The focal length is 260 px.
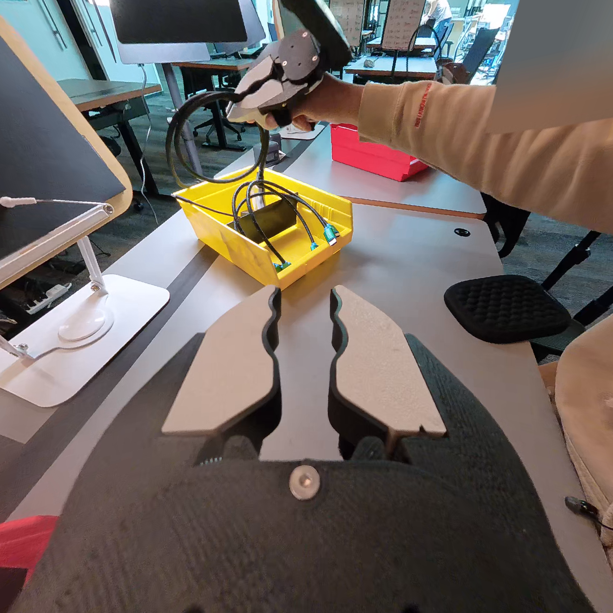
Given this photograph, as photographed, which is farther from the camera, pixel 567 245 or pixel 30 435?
pixel 567 245

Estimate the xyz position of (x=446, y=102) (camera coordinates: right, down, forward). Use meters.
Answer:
(0.177, -0.258, 0.327)

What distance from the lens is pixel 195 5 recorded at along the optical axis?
0.351 metres

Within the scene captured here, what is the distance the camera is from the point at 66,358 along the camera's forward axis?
36.9cm

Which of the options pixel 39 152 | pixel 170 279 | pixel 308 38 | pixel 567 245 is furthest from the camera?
pixel 567 245

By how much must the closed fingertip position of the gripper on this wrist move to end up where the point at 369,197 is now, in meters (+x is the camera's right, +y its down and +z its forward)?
(0.171, -0.286, 0.550)

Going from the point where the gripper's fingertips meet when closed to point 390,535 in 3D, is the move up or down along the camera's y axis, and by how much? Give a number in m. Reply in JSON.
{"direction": "down", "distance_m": 0.048}

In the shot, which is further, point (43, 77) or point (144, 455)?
point (43, 77)

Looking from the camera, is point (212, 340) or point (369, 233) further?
point (369, 233)

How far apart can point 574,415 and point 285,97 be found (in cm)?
52.8

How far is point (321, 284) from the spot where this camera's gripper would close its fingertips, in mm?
339

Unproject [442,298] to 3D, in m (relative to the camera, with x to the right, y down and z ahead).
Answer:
(0.242, -0.014, 0.457)

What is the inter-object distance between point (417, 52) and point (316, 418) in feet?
13.611

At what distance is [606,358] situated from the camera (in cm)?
29.7

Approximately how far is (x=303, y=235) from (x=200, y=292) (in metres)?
0.258

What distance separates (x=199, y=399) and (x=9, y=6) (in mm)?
5708

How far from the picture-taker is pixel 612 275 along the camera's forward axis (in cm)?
158.7

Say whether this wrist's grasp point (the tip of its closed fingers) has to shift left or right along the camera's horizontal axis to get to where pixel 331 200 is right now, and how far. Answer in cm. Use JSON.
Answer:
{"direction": "right", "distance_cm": 5.0}

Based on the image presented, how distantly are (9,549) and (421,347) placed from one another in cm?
32.5

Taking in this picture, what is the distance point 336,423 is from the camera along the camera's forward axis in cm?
7.6

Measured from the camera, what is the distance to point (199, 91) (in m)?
2.939

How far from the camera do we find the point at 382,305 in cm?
44.7

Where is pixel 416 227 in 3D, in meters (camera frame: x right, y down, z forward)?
(0.262, -0.187, 0.610)

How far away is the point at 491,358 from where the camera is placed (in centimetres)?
37.6

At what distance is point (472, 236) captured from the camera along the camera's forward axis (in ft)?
1.928

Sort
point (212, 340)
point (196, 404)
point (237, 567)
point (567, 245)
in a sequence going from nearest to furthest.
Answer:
1. point (237, 567)
2. point (196, 404)
3. point (212, 340)
4. point (567, 245)

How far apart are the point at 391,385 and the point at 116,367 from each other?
41.7 cm
